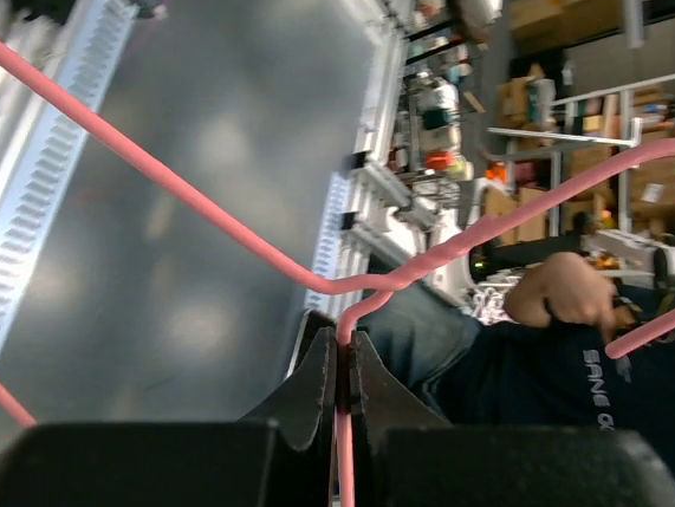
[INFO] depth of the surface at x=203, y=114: 0.54 m
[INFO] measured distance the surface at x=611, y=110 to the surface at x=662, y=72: 0.45 m
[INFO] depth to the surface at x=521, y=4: 3.62 m
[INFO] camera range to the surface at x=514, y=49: 3.80 m
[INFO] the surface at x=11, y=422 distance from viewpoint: 0.03 m
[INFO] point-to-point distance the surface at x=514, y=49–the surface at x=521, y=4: 0.33 m
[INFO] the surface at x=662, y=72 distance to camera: 3.31 m
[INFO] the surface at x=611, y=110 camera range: 3.34 m
